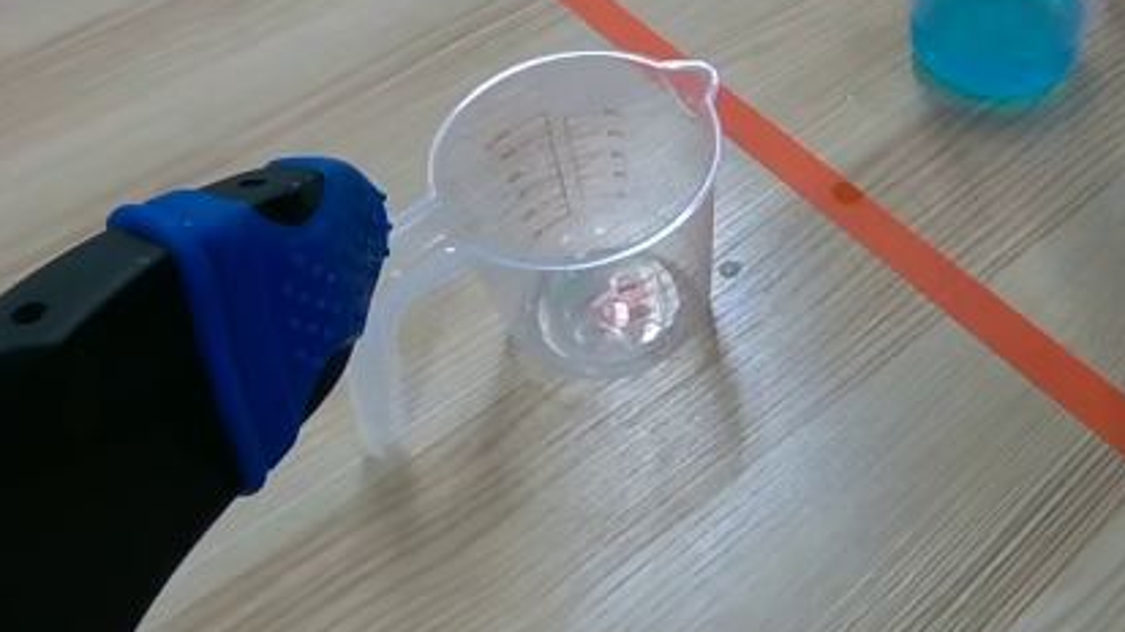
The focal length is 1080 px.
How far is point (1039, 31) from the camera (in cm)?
44.3
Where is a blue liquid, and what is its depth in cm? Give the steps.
Location: (998, 28)
Edge pixels: (910, 19), (1080, 43)
Size in pixels = √((1080 - 910)² + (43 - 19)²) = 172 px
Physical size ≈ 7.2 cm
Distance = focal length × physical size / size in pixels = 1080 × 7.2 / 172 = 45.2 cm
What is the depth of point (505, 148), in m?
0.373
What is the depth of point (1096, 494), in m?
0.342
